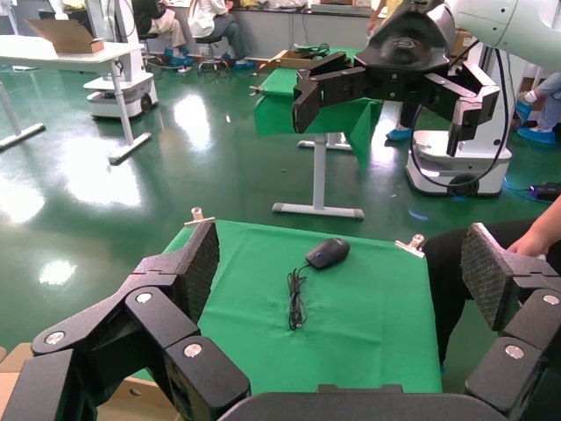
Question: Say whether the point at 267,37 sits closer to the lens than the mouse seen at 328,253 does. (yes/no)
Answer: No.

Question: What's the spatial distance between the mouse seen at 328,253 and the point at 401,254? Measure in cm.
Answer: Approximately 17.4 cm.

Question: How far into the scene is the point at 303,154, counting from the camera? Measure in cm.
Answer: It's 289.6 cm away.

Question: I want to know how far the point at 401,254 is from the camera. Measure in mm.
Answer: Close to 842 mm.

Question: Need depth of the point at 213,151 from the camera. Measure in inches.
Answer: It's roughly 115.7 in from the lens.

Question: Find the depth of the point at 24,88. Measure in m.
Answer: It's 4.105 m away.

